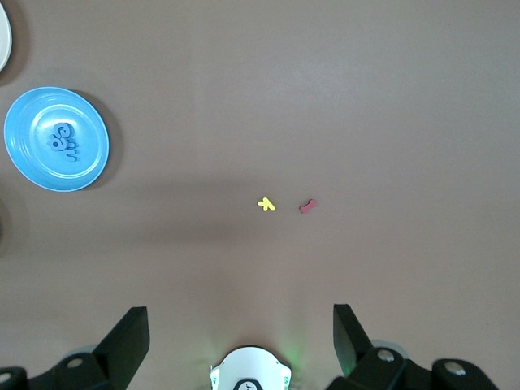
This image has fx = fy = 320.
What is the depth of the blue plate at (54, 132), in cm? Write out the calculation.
True size ≈ 19.8 cm
Opposite edges: (56, 87), (56, 190)
Size in pixels = 190 - 87 = 103 px
Depth = focal length × true size / size in pixels = 320 × 19.8 / 103 = 61.5 cm
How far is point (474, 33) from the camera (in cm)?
57.2
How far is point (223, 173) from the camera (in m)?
0.636
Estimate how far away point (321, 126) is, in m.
0.613
